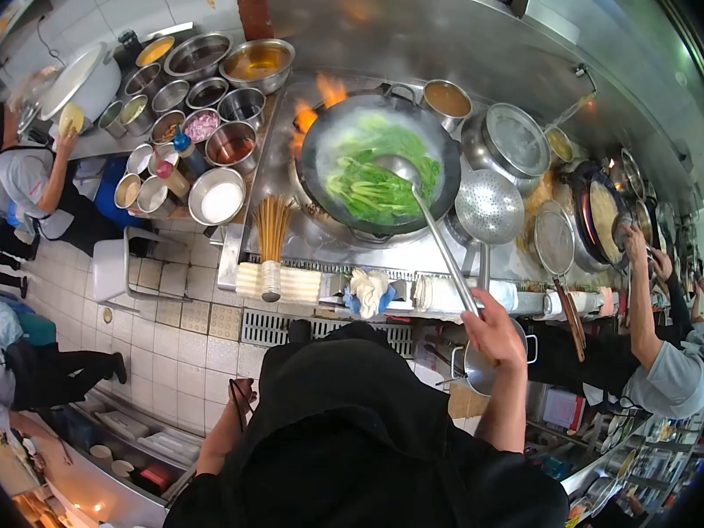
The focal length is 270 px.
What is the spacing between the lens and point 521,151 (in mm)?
773

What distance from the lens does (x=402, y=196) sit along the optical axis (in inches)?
28.01

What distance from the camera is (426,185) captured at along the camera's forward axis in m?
0.725

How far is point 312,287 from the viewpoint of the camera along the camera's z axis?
2.320 ft

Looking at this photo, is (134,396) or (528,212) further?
(134,396)

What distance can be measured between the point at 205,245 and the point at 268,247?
39.48 inches

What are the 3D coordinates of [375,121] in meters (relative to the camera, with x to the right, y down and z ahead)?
(0.072, -0.420, 0.726)

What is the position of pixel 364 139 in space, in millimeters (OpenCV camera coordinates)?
(38, -355, 722)

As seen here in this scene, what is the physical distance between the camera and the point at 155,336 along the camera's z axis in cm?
134.1

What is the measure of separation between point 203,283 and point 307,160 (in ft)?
3.806

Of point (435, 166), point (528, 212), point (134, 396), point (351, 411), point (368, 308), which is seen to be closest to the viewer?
point (351, 411)

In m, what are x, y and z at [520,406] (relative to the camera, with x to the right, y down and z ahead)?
(0.294, 0.253, 0.359)

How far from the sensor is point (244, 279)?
27.41 inches

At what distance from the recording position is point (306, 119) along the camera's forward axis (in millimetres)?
654

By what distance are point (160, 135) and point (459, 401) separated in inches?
77.63

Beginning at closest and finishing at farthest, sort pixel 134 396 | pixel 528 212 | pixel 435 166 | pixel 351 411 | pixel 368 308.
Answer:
1. pixel 351 411
2. pixel 368 308
3. pixel 435 166
4. pixel 528 212
5. pixel 134 396

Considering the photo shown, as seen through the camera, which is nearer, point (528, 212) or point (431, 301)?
point (431, 301)

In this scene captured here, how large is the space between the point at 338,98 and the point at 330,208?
0.345 meters

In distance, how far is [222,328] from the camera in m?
1.414

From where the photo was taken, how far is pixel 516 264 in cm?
85.2

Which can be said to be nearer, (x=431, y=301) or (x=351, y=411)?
(x=351, y=411)

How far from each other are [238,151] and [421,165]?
0.563m

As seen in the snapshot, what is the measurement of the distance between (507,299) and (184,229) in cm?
168.6
